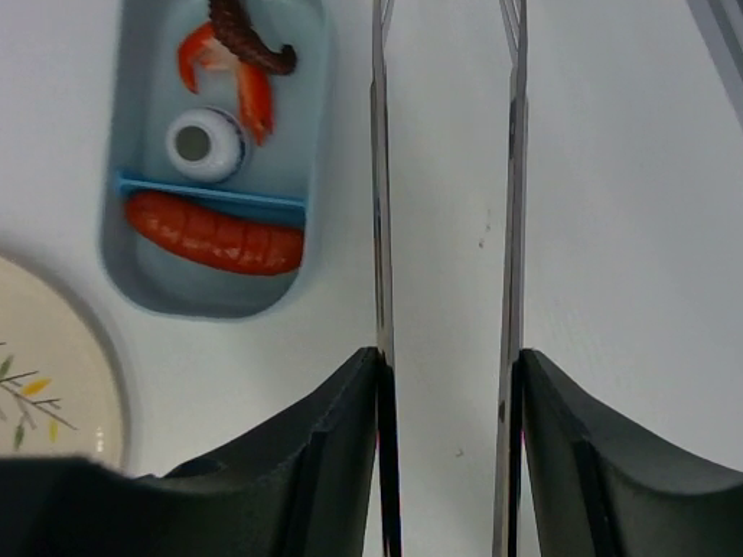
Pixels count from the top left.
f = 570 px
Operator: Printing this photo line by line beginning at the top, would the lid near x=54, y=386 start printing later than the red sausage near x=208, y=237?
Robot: yes
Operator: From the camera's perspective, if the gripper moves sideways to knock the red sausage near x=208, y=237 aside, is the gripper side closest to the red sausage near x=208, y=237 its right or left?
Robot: left
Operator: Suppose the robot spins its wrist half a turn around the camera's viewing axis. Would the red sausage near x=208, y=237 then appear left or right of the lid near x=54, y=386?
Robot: left
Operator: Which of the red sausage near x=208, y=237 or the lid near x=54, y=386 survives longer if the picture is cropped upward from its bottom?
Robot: the red sausage
